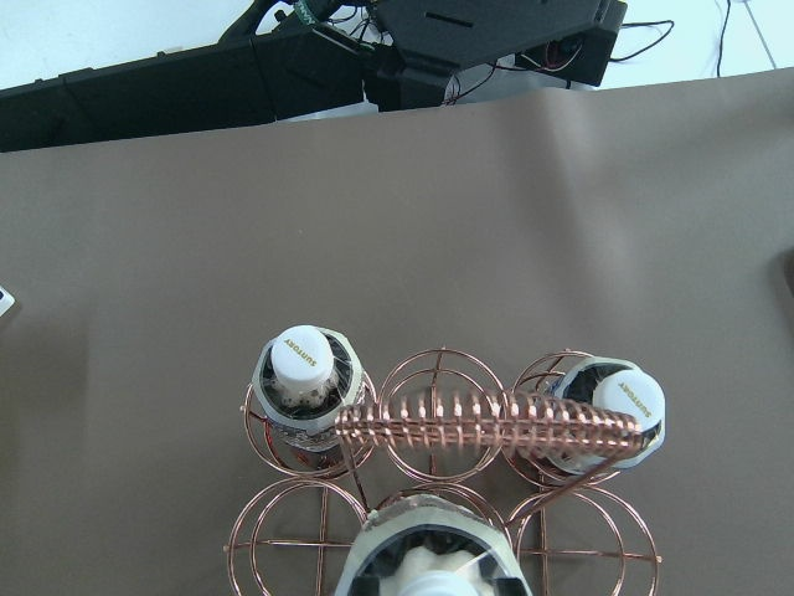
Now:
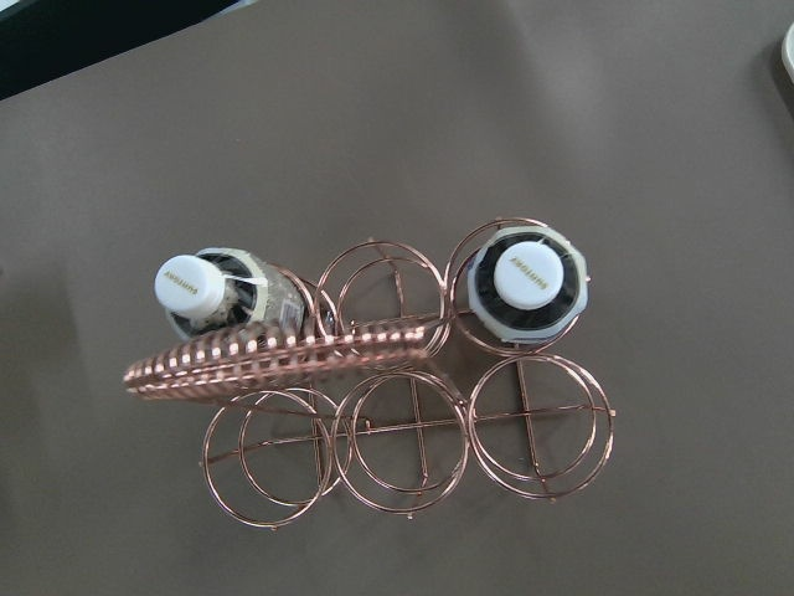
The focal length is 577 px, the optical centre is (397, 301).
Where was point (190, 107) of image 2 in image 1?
[258, 193]
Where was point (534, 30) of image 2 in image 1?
[585, 196]
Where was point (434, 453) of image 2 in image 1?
hidden
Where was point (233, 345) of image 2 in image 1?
[458, 414]
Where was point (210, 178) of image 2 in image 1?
[264, 260]
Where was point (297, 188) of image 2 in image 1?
[348, 287]
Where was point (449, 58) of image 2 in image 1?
[508, 204]
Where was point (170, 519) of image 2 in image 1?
out of view
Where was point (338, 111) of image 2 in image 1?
[400, 226]
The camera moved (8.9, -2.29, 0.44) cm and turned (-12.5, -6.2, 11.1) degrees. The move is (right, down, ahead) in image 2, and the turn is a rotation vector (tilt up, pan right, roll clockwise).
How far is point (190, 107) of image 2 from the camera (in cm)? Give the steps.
Match in image 1: (258, 193)
Lens distortion: small
Without the rotation = (258, 193) rotated by (12.5, 6.2, -11.1) degrees = (285, 85)
Shift in x = 285 - 190 = 95 px
Pixels from centre = 285 - 397 = -112 px
Depth = (focal length * move right - pixels from centre * move ahead) / shift = (577 * 8.9 - (-112) * 0.44) / 95 = (5135.3 - (-49.28)) / 95 = 5184.58 / 95 = 54.6 cm
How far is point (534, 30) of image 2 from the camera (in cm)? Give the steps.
Match in image 1: (585, 196)
Lens distortion: small
Without the rotation = (585, 196) rotated by (12.5, 6.2, -11.1) degrees = (634, 5)
Shift in x = 634 - 534 = 100 px
Pixels from centre = 634 - 397 = 237 px
Depth = (focal length * move right - pixels from centre * move ahead) / shift = (577 * 8.9 - 237 * 0.44) / 100 = (5135.3 - 104.28) / 100 = 5031.02 / 100 = 50.3 cm
